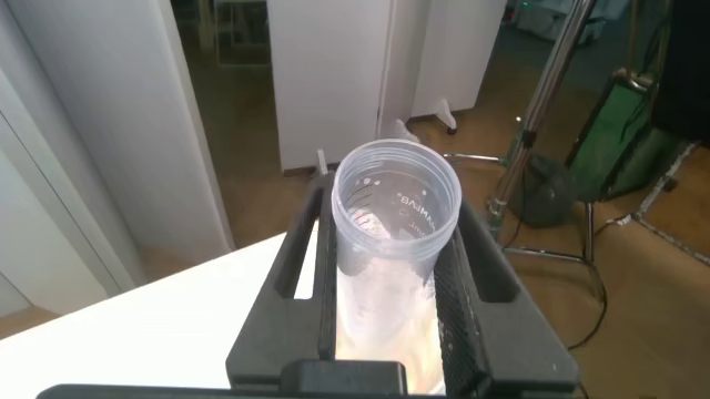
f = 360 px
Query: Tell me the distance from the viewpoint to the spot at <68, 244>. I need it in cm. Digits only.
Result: 70.5
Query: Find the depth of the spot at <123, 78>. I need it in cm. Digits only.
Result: 73.4
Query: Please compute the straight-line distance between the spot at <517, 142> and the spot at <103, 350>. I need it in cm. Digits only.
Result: 86.6
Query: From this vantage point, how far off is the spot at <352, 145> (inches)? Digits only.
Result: 57.9
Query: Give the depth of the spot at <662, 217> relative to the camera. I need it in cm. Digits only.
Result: 141.8
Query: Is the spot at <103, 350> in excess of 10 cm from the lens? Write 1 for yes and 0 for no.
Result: 1
